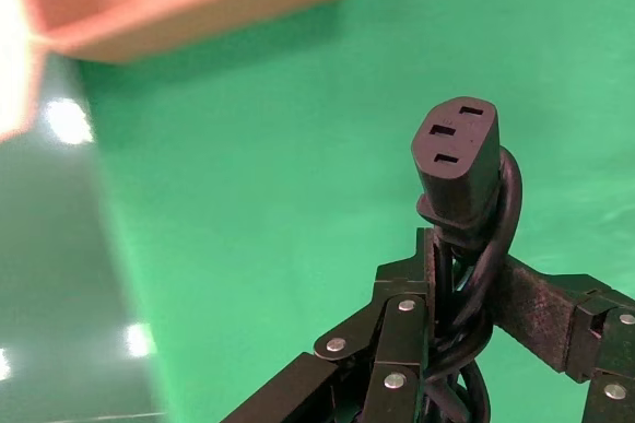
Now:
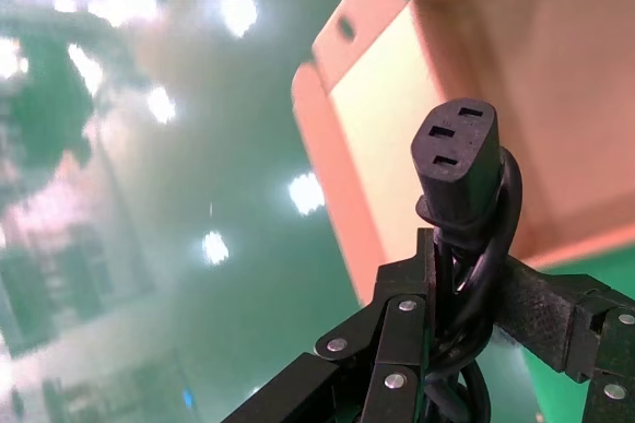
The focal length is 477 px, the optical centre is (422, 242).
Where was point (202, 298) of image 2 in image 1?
out of view
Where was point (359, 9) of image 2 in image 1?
out of view
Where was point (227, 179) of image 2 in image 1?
out of view
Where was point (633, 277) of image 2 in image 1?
[207, 101]
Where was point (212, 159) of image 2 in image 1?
out of view
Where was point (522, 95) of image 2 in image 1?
out of view
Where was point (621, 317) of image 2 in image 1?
on the gripper
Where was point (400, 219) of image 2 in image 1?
out of view
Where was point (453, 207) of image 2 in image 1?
on the gripper
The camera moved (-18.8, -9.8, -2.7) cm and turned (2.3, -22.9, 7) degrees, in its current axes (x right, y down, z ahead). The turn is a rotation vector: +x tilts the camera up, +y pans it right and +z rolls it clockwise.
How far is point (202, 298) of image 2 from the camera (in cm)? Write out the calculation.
Match in image 1: out of view, so can't triangulate
Depth ~ 77.2 cm
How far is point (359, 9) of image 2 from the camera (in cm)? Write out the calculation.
Match in image 1: out of view, so can't triangulate
Depth ~ 42.2 cm
